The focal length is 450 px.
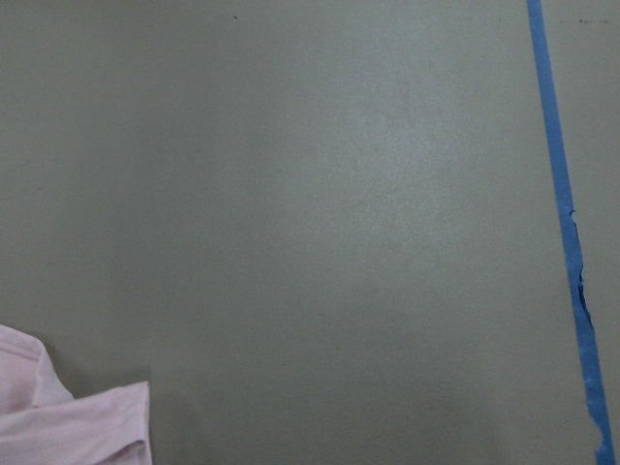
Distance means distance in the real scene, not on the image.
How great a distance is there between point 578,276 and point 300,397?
175mm

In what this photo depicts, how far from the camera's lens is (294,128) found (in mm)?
295

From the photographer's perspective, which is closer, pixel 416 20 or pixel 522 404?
pixel 522 404

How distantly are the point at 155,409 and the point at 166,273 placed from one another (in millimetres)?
75

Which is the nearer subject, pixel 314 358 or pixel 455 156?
pixel 314 358

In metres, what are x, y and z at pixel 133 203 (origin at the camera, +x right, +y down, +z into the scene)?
(-0.111, -0.017, 0.279)

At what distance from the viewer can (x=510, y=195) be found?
27.8cm

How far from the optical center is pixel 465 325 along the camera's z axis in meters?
0.253

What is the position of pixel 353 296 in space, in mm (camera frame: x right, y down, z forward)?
(24, 38, 259)

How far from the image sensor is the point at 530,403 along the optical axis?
239 mm

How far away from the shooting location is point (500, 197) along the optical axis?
0.278 m

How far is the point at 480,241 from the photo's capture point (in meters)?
0.269

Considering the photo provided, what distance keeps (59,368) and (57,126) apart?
157 mm

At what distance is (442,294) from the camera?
0.259 meters

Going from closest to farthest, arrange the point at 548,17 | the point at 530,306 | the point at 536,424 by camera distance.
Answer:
the point at 536,424 < the point at 530,306 < the point at 548,17

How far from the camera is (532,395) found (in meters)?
0.240

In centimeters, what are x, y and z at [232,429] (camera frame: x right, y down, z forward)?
(-4.1, 10.5, 23.7)

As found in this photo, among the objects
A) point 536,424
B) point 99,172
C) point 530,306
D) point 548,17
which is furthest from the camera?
point 548,17

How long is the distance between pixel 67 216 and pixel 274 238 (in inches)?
5.11

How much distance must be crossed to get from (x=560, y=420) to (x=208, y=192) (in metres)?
0.237

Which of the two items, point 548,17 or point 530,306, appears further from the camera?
point 548,17

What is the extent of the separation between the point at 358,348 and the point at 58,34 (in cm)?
30.3

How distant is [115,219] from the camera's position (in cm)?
27.6
